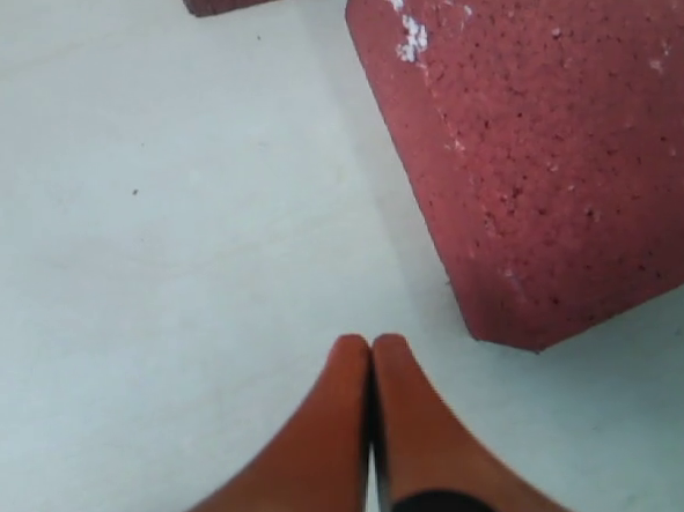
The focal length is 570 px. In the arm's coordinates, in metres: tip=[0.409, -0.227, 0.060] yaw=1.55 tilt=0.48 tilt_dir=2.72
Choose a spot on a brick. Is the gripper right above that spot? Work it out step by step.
Brick: pixel (557, 109)
Where the gripper would land: (326, 340)
Error right in the picture ~ 0.059 m
Error up in the picture ~ 0.068 m
Picture right, in the arm's axes = (cos(yaw), sin(yaw)) = (cos(1.55), sin(1.55)) = (0.021, 1.000)
Picture up, in the arm's axes = (-sin(yaw), cos(yaw)) = (-1.000, 0.021)
Move = error right * picture right + error up * picture up = 0.059 * (0.021, 1.000) + 0.068 * (-1.000, 0.021) = (-0.067, 0.060) m
New position = tip + move = (0.409, -0.227) + (-0.067, 0.060) = (0.342, -0.167) m
Length of the move = sqrt((-0.067)**2 + 0.060**2) = 0.090 m
Lined up (within 0.02 m)? 0.090 >= 0.02, so no
